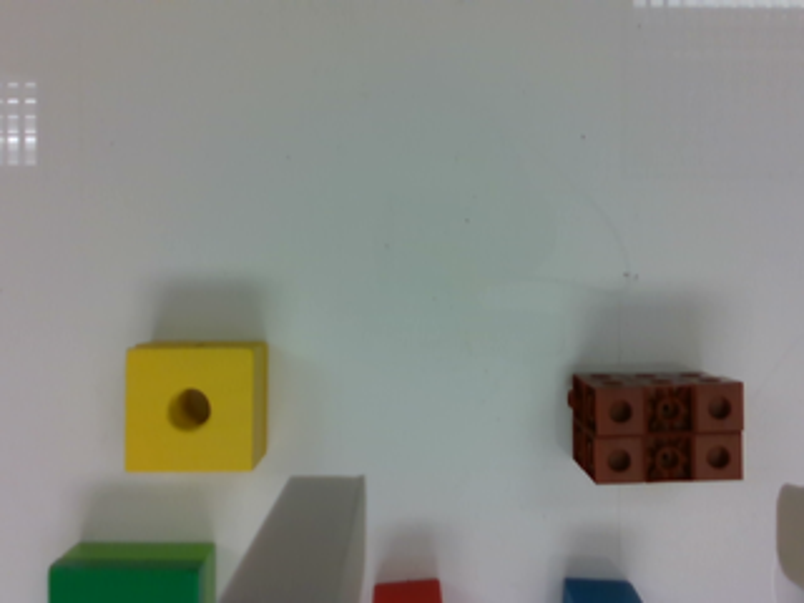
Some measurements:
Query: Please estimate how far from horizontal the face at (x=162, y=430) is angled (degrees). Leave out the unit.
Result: 1
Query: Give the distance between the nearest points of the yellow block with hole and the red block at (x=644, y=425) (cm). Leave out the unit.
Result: 12.5
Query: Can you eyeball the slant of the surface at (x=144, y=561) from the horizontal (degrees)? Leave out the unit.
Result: 89
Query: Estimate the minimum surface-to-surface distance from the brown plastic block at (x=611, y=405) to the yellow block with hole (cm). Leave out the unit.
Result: 12.5
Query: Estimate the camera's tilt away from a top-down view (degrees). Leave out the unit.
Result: 2
